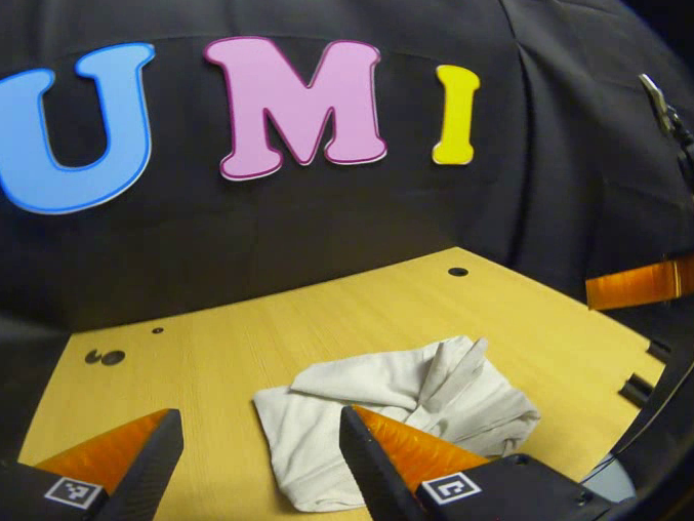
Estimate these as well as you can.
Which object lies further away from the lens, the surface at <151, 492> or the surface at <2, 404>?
the surface at <2, 404>

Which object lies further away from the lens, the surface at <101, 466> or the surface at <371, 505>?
the surface at <371, 505>

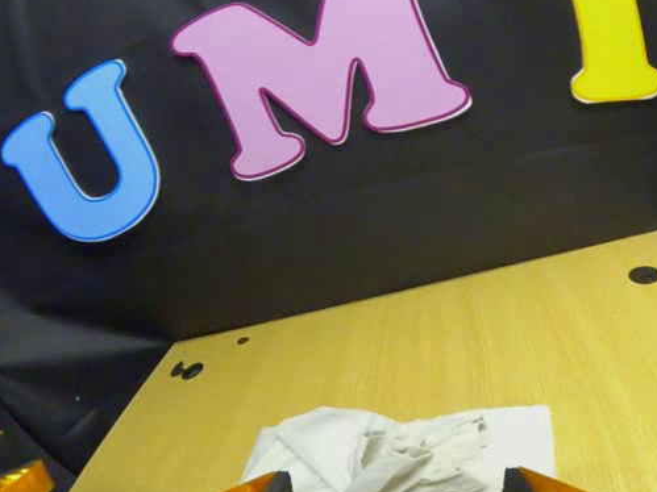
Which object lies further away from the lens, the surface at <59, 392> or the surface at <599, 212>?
the surface at <59, 392>

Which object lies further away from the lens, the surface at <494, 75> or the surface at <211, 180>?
the surface at <211, 180>

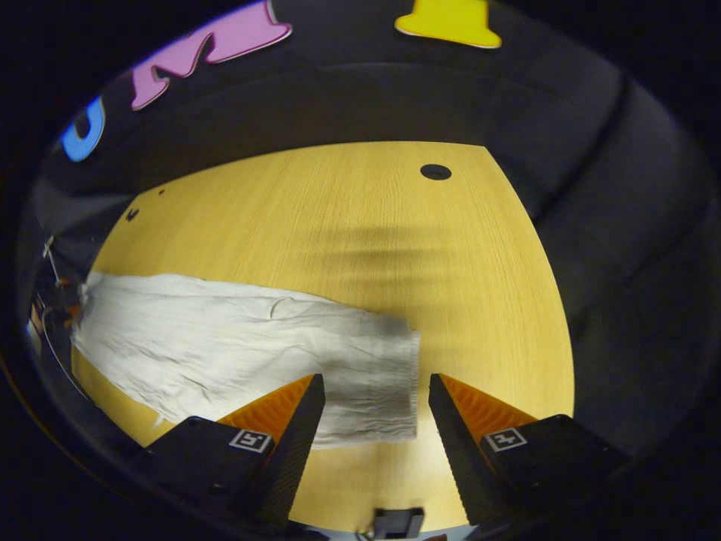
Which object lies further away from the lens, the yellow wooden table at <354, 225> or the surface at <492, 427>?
the yellow wooden table at <354, 225>

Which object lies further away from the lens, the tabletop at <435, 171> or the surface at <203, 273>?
the tabletop at <435, 171>

